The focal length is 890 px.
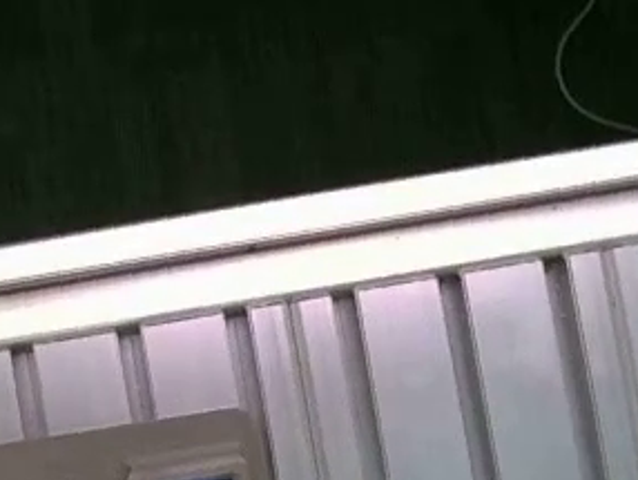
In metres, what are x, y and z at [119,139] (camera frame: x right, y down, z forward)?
(-0.260, -0.131, 1.139)

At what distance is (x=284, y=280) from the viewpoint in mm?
327

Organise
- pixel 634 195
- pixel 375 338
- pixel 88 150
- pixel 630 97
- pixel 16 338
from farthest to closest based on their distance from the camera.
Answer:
pixel 630 97 > pixel 88 150 > pixel 634 195 > pixel 375 338 > pixel 16 338

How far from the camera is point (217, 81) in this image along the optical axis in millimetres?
1175

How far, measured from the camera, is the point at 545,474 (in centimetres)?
33.2

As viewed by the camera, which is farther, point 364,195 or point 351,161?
point 351,161

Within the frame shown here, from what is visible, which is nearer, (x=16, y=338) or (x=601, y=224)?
(x=16, y=338)

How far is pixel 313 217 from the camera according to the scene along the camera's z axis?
33.0 centimetres

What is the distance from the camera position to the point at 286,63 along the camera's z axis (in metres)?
1.195

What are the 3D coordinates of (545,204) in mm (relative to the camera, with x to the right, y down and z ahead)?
(82, -12, 348)

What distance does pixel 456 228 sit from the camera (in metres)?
0.341

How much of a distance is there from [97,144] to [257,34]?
0.257 m

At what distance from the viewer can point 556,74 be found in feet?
4.145

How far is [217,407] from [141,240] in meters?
0.067

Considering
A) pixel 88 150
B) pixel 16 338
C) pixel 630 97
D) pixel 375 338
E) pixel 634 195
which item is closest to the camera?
pixel 16 338

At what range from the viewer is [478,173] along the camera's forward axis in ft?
1.124

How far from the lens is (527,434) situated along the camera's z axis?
33.3cm

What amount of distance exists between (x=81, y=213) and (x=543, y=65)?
0.643 metres

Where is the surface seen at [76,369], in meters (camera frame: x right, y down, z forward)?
(-0.087, 0.046, 0.308)

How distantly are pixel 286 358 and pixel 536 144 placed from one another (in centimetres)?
98.1

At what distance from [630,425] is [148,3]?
97.7cm

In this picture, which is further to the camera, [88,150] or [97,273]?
[88,150]

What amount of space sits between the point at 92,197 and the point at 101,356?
2.770 feet
